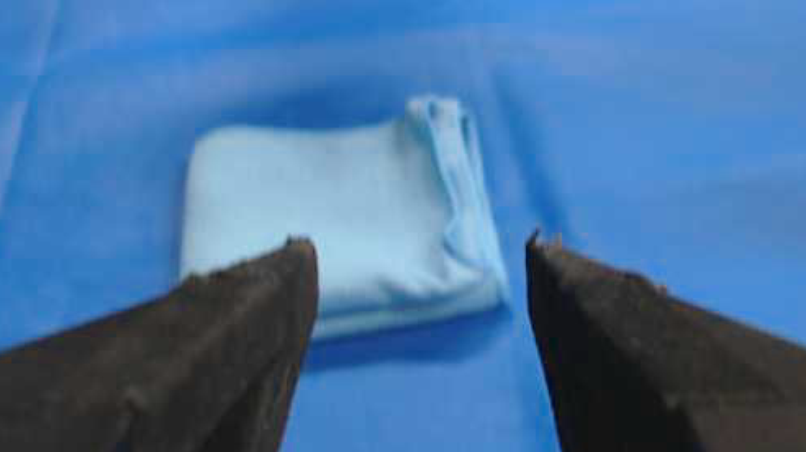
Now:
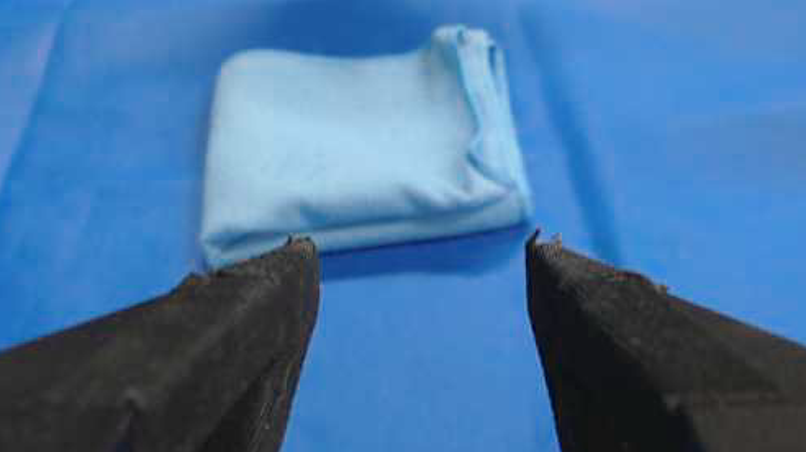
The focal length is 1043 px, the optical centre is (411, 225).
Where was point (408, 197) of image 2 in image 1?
[383, 287]
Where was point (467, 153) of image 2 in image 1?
[443, 239]
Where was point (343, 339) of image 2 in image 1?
[324, 438]
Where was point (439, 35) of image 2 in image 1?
[411, 107]
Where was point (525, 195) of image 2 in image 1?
[501, 278]
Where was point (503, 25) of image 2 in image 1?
[476, 92]
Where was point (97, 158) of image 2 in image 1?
[72, 247]
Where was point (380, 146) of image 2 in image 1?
[355, 231]
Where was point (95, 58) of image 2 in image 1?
[67, 137]
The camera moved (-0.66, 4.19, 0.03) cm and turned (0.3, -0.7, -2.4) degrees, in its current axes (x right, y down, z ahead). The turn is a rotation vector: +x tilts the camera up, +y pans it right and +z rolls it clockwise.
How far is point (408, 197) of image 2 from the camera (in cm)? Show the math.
Same point in image 1: (383, 287)
Lens distortion: small
With the camera's turn undone = (383, 287) rotated by (-0.3, 0.7, 2.4) degrees = (393, 292)
Parallax in y = 292 - 197 = 95 px
Pixels from centre = 292 - 225 = 67 px
Depth = (focal length * move down - pixels from centre * move ahead) / parallax = (1043 * 4.19 - 67 * 0.03) / 95 = (4370.17 - 2.01) / 95 = 4368.16 / 95 = 46.0 cm
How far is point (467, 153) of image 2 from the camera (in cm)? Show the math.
Same point in image 1: (443, 239)
Lens distortion: small
With the camera's turn undone = (443, 239) rotated by (-0.3, 0.7, 2.4) degrees = (455, 246)
Parallax in y = 246 - 153 = 93 px
Pixels from centre = 246 - 225 = 21 px
Depth = (focal length * move down - pixels from centre * move ahead) / parallax = (1043 * 4.19 - 21 * 0.03) / 93 = (4370.17 - 0.63) / 93 = 4369.54 / 93 = 47.0 cm
